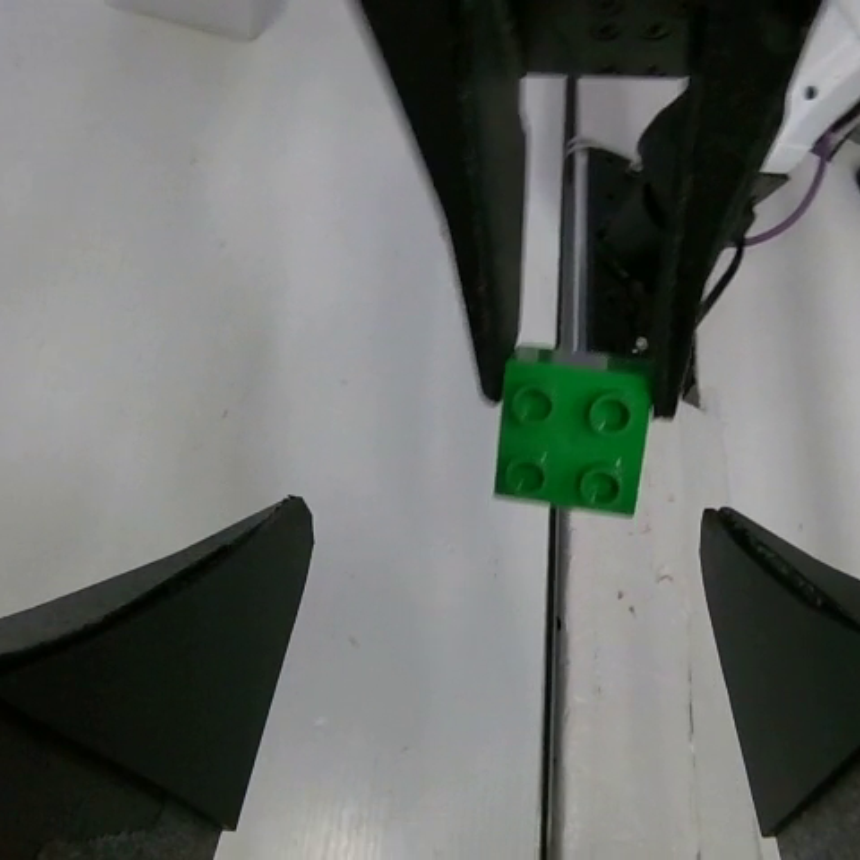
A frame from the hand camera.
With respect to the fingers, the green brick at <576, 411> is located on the right.
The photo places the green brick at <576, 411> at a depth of 5.6in.
